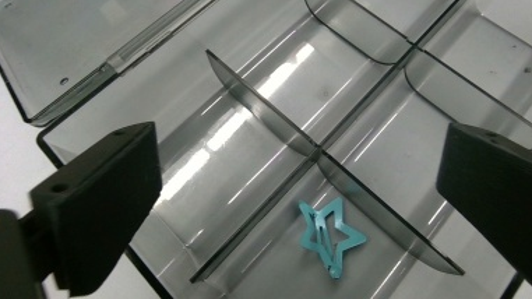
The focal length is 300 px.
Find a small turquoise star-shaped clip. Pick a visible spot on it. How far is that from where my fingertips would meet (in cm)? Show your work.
Where the fingertips would meet: at (305, 151), depth ≈ 11.4 cm
Small turquoise star-shaped clip: at (321, 246), depth ≈ 11.4 cm
Forward = object depth - fingertip depth = 11.4 - 11.4 = 0.0 cm
Right of the fingertips ≈ 0.6 cm
Down from the fingertips ≈ 3.6 cm
Distance = √(forward² + right² + down²) = √(0.0² + 0.6² + 3.6²) = 3.6 cm
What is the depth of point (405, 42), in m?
0.123
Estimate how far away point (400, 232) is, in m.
0.109
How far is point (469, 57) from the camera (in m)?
0.148
